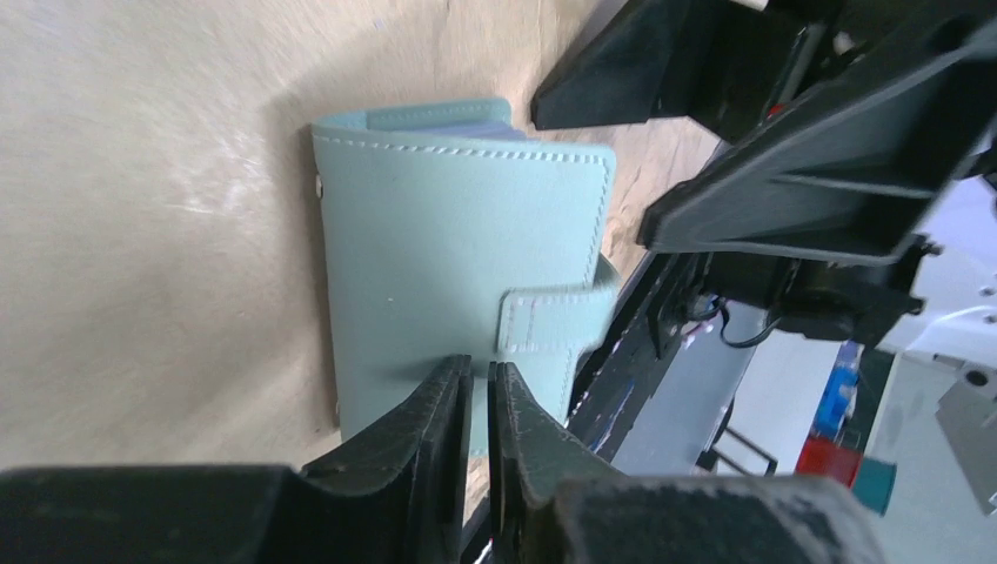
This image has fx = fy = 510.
Q: Is the small strap leftward or rightward of the gripper?
[A] right
[B] left
A: A
Q: How far does the camera sit from the small strap?
[A] 0.067 meters
[B] 0.223 meters
[C] 0.100 meters
[D] 0.149 meters
A: D
